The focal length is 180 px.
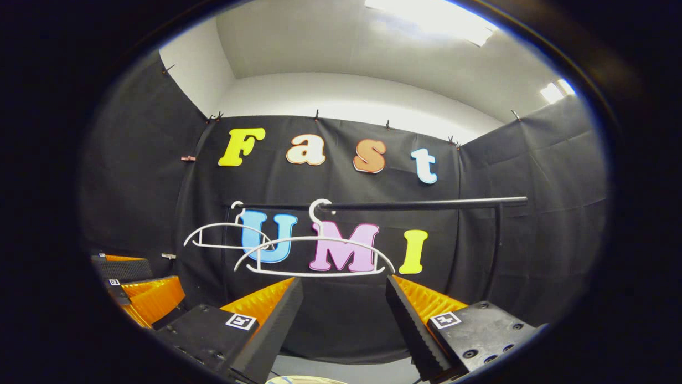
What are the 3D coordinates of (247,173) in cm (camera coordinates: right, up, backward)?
(-52.6, 12.4, -89.2)

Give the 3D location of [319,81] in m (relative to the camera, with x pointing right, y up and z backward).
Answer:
(-0.267, 1.560, -1.800)

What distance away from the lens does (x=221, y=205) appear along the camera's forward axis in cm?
81.1

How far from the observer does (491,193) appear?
81.7 cm

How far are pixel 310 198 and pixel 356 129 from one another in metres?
0.591

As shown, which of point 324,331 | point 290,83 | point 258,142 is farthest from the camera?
point 290,83

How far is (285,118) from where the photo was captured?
105.8 cm

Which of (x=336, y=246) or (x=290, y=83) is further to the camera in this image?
(x=290, y=83)

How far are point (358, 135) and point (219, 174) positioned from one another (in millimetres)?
901

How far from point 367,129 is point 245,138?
797 mm

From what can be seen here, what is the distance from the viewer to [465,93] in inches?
63.76

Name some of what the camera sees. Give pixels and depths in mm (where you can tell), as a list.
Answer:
- rail (430, 204): 275 mm
- upright post (496, 244)
- hangers (225, 235)

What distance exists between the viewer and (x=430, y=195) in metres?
1.006

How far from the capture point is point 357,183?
97.2cm

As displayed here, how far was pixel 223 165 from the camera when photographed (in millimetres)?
876

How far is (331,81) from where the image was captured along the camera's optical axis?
71.20 inches

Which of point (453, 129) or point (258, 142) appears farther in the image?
point (453, 129)

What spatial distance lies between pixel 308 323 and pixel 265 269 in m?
0.403
